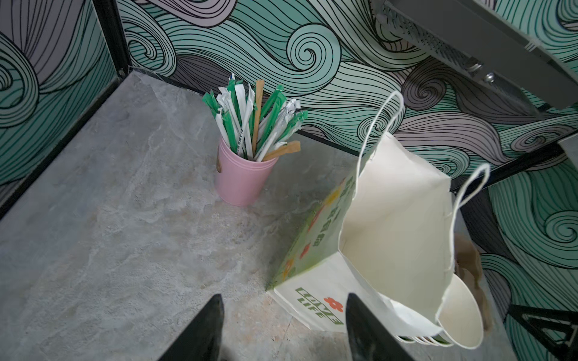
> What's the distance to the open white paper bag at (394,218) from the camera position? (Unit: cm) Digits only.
35.1
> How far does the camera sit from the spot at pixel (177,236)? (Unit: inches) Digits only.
14.8
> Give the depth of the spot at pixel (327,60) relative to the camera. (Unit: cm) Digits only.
49.8
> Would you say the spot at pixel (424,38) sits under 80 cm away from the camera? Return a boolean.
true
